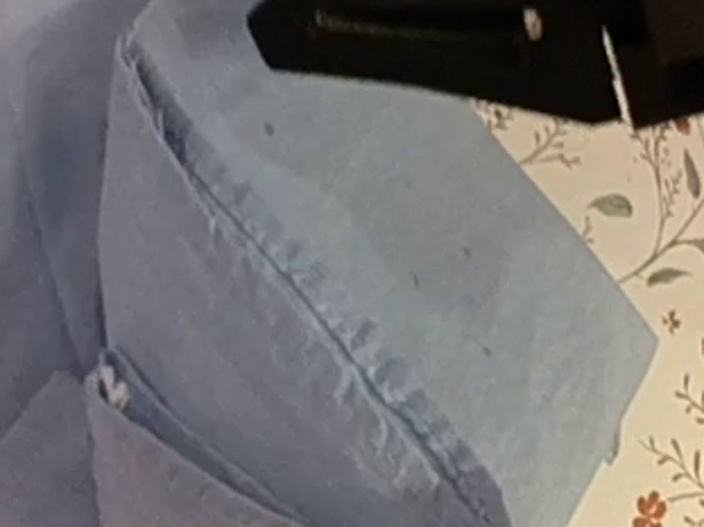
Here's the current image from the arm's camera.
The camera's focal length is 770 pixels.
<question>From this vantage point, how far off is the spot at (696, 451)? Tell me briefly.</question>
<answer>Relative to the camera, the spot at (696, 451) sits at a depth of 0.292 m.</answer>
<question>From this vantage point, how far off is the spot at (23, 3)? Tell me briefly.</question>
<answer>Relative to the camera, the spot at (23, 3) sits at a depth of 0.194 m.</answer>
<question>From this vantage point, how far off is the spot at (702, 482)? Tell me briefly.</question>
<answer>Relative to the camera, the spot at (702, 482) sits at a depth of 0.289 m.</answer>
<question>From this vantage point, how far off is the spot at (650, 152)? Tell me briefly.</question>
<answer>Relative to the camera, the spot at (650, 152) sits at a depth of 0.318 m.</answer>
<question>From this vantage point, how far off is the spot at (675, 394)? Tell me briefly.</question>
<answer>Relative to the camera, the spot at (675, 394) sits at a depth of 0.293 m.</answer>
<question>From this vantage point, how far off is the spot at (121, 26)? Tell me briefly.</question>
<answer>Relative to the camera, the spot at (121, 26) sits at a depth of 0.206 m.</answer>
